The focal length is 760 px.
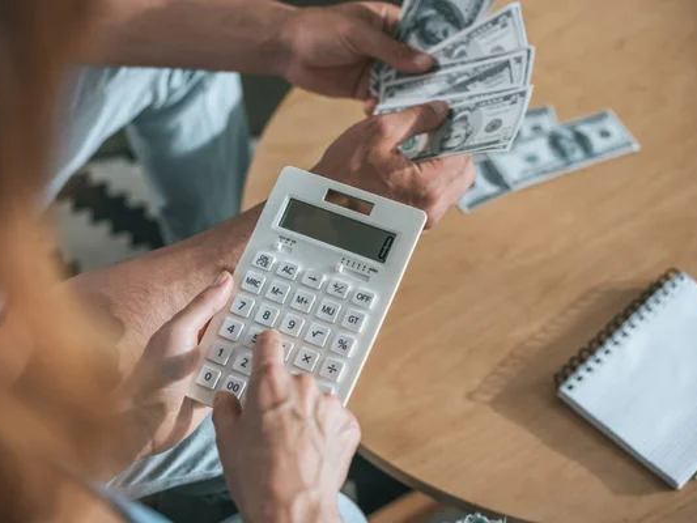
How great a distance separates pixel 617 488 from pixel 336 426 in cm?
28

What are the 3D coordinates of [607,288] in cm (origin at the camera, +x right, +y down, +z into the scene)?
(26, 3, 77)

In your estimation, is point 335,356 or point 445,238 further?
point 445,238

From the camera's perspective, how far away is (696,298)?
29.5 inches

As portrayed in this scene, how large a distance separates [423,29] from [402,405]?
0.41 m

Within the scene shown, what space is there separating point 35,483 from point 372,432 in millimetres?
369

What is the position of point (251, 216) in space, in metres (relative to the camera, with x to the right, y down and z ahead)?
(-0.09, -0.04, 0.74)

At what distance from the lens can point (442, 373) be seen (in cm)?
73

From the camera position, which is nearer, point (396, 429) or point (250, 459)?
point (250, 459)

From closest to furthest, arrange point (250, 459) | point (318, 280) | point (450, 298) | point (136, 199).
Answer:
point (250, 459) → point (318, 280) → point (450, 298) → point (136, 199)

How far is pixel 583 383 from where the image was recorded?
0.70 m

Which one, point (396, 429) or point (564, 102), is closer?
point (396, 429)

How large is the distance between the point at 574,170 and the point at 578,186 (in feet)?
0.07

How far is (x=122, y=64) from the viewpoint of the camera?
874 mm

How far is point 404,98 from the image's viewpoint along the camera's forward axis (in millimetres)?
812

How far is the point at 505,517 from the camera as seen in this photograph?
2.21 feet

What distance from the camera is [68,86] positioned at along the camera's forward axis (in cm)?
38

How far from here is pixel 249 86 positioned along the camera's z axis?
1.57 meters

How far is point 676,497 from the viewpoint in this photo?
2.20ft

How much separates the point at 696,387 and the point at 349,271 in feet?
1.14

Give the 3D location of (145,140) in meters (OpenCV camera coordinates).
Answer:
(-0.28, -0.17, 1.05)

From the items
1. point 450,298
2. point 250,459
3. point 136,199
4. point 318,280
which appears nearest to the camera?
point 250,459

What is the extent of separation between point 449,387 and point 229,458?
0.25m
